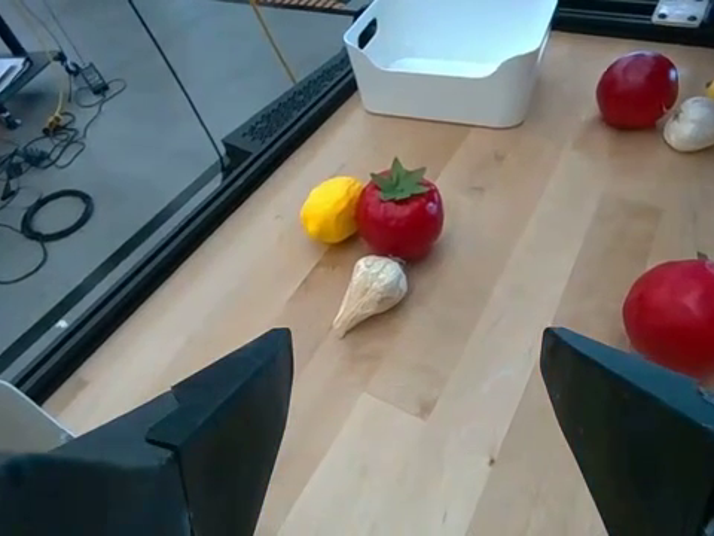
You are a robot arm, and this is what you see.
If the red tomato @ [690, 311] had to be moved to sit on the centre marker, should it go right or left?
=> left
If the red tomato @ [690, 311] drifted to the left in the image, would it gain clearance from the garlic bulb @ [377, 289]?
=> no
